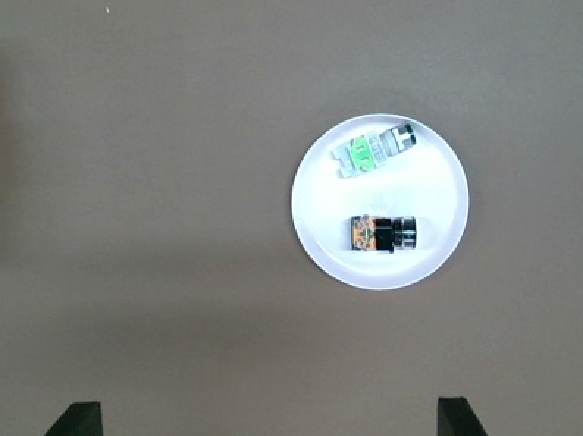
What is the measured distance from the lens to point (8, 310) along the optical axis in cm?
64.4

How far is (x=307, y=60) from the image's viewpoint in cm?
59.4

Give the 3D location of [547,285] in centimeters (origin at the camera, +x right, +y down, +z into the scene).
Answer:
(27.6, 7.3, 60.5)

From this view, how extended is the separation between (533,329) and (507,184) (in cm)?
16.2

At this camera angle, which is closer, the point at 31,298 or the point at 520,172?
the point at 520,172

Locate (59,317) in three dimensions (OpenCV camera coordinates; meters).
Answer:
(-0.258, 0.111, 0.642)

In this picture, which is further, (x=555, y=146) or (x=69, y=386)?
(x=69, y=386)

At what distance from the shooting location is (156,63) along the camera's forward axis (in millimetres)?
604

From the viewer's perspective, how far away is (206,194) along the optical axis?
0.617 meters

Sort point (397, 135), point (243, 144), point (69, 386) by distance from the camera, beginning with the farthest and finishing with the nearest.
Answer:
point (69, 386) → point (243, 144) → point (397, 135)

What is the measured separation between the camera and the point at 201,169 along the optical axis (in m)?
0.614

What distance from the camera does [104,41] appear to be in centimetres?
60.5

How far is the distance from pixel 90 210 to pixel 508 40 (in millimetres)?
482

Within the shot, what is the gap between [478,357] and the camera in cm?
61.8

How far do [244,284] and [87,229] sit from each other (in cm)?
18.2

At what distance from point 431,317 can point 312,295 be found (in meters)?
0.132

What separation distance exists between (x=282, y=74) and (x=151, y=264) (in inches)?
9.88

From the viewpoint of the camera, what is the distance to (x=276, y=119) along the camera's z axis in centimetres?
60.3

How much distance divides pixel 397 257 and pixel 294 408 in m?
0.204

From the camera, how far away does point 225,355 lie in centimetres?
63.5

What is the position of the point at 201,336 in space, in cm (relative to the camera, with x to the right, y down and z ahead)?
(-9.9, 13.1, 63.5)

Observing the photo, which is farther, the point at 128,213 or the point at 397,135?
the point at 128,213

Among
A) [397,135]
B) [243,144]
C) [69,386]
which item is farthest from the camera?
[69,386]
